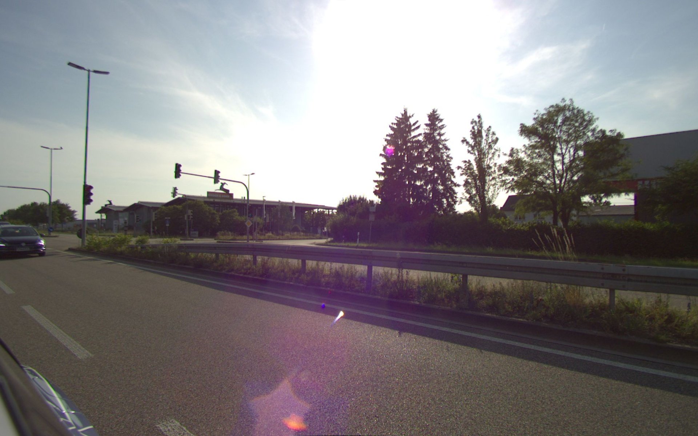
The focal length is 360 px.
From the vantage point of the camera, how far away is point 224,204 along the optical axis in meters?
75.9

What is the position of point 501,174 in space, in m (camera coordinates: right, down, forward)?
(11.59, -3.01, 26.53)

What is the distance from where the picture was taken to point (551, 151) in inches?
1148

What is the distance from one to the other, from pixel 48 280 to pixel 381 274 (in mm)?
9125

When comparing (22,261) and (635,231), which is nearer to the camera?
(22,261)

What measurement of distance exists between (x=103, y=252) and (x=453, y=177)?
127 feet

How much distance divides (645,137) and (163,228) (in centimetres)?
6489

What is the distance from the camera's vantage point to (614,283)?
454 cm

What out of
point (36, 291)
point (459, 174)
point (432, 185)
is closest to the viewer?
point (36, 291)

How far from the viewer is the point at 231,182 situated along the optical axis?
3295 cm

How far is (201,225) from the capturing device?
6213 cm

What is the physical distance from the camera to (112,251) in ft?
52.6

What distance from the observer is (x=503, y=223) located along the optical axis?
98.1 ft

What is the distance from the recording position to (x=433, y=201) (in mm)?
44543

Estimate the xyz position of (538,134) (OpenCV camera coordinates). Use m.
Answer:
(14.14, -5.82, 26.35)

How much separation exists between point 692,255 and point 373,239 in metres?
23.3

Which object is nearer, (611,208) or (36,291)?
(36,291)

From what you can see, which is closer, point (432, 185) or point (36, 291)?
point (36, 291)

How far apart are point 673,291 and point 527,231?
24.6m

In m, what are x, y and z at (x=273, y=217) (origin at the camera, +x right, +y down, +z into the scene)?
(-15.26, 0.03, 79.38)

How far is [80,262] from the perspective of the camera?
48.1 feet

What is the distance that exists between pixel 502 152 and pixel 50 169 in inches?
1997

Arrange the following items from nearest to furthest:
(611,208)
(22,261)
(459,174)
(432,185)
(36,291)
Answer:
(36,291) → (22,261) → (611,208) → (459,174) → (432,185)
